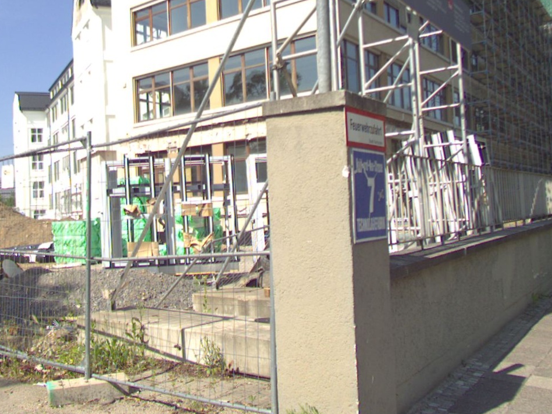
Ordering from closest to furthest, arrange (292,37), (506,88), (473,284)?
(292,37) < (473,284) < (506,88)

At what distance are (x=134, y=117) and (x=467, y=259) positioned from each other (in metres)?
28.1

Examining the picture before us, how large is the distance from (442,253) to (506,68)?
52.4 meters

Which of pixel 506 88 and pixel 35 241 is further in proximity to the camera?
pixel 506 88

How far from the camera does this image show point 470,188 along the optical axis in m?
6.17

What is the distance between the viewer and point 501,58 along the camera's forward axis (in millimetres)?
48194

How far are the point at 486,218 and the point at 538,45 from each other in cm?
7162

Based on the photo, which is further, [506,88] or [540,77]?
[540,77]

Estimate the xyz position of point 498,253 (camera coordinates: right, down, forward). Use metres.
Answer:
(2.15, 0.44, 6.37)

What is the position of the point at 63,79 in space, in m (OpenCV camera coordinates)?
(-27.50, -16.11, 71.12)

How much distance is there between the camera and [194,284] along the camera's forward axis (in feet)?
37.2

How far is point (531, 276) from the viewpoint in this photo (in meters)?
7.86

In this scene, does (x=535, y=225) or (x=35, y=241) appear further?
(x=35, y=241)

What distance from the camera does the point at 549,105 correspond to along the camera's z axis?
7076cm

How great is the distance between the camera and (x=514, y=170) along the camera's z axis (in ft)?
26.7

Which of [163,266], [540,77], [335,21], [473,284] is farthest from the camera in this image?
[540,77]

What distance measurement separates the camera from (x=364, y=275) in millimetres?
8658

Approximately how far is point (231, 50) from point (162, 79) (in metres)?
27.6

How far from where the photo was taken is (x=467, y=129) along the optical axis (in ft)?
144

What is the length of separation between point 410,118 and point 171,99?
45.9 feet

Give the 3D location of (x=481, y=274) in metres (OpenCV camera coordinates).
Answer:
(1.80, 0.58, 5.74)

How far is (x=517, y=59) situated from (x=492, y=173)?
186 ft

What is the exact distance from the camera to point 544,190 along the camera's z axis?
395 inches
